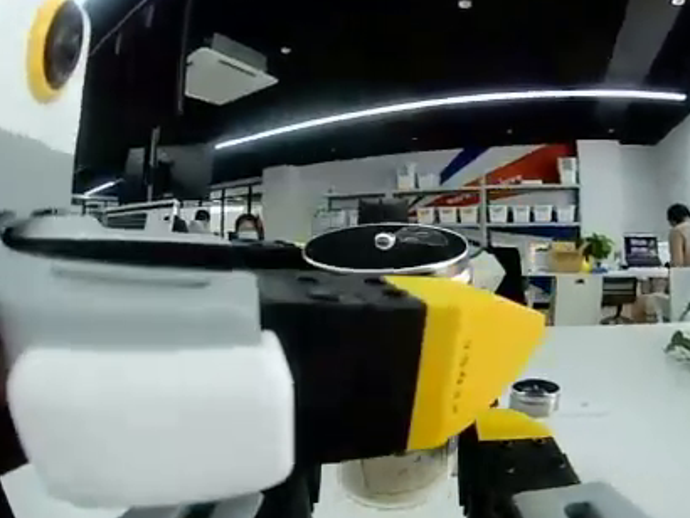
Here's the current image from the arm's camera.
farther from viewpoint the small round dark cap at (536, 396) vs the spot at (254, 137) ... The spot at (254, 137)
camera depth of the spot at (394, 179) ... 5.3 meters
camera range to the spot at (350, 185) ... 5.6 meters
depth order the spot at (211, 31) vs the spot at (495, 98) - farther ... The spot at (495, 98)
